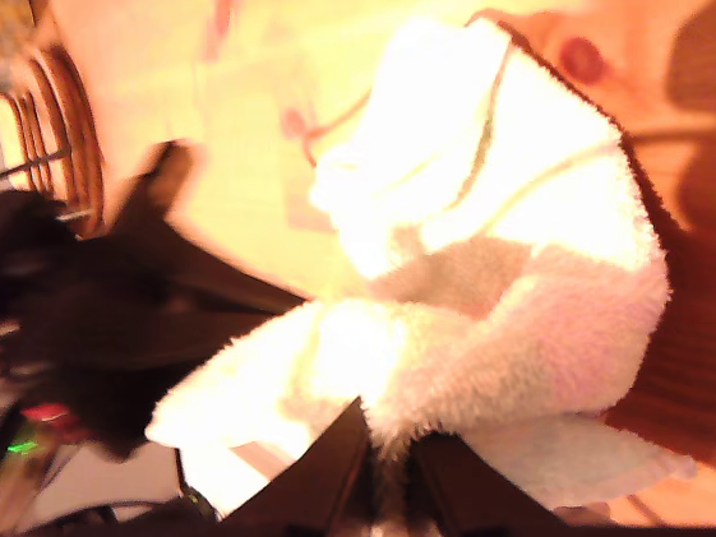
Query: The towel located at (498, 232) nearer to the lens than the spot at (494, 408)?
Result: no
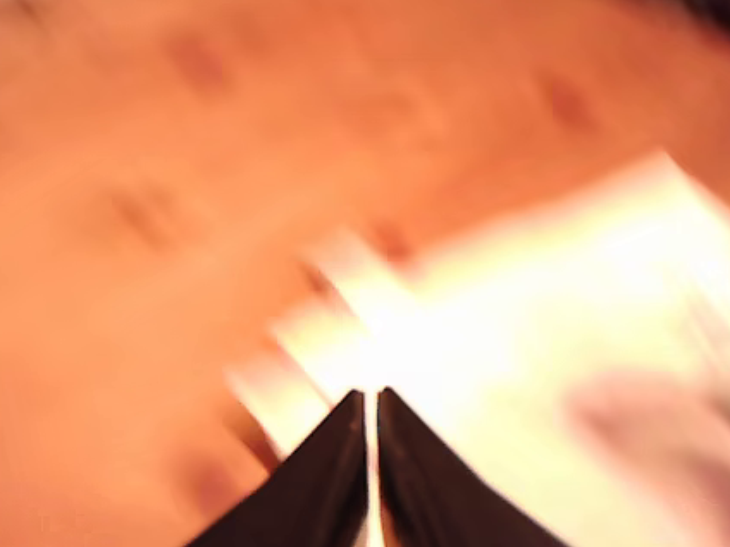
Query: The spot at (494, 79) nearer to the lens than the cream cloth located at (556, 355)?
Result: no
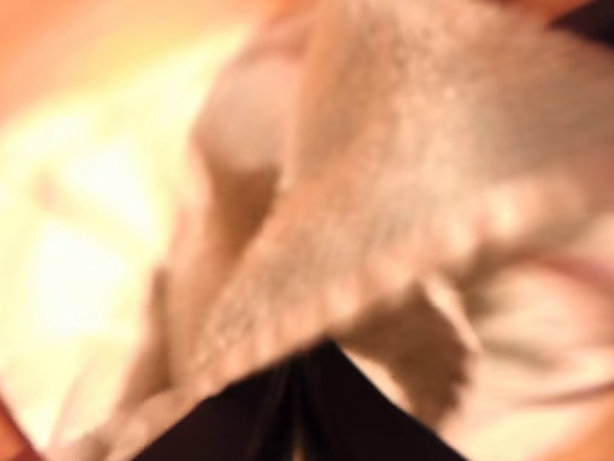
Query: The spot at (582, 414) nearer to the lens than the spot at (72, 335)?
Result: no
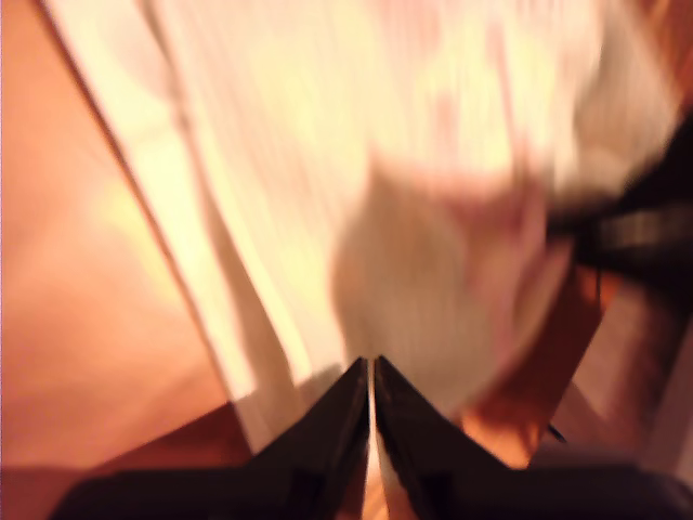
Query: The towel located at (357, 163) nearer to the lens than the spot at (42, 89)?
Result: no
